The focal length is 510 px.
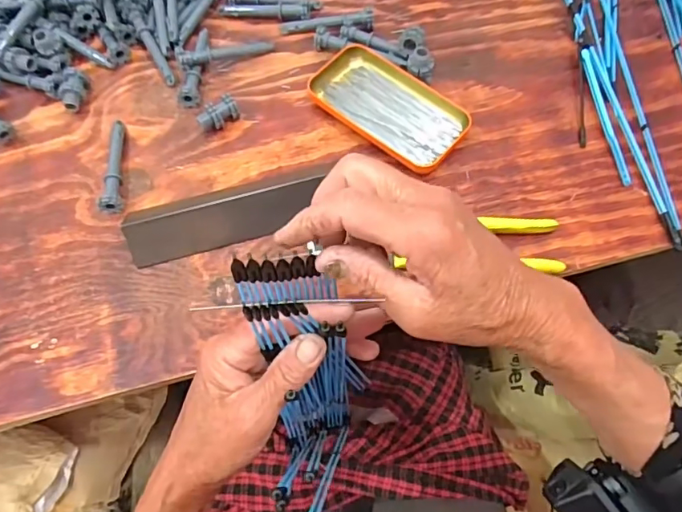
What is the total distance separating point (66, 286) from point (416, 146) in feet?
1.055

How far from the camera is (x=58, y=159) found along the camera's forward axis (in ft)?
1.566

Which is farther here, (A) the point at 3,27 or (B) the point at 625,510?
(A) the point at 3,27

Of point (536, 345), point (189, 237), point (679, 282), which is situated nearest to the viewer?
point (536, 345)

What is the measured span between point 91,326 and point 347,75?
1.072ft

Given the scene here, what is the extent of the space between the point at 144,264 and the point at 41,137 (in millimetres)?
188

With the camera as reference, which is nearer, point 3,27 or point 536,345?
point 536,345

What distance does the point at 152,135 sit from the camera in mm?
483

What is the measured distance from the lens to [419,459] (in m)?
0.550

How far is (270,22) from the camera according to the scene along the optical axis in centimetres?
54.6

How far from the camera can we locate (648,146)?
45.8cm

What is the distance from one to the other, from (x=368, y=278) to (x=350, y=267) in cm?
1.1

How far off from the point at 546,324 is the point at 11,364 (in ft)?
1.270

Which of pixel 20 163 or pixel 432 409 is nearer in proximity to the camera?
pixel 20 163

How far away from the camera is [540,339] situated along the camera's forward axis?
0.264 metres

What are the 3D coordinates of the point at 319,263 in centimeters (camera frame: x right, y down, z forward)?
(-1.1, 0.4, 27.3)

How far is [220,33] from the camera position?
0.538m

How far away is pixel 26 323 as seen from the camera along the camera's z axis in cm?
41.1

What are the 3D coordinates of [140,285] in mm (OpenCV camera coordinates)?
(-163, 24, 417)

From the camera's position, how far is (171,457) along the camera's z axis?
308 millimetres

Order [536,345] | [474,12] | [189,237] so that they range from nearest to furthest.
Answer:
1. [536,345]
2. [189,237]
3. [474,12]

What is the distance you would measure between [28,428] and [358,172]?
0.566 m

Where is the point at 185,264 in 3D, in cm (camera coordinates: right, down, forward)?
(-13.0, 0.7, 42.8)
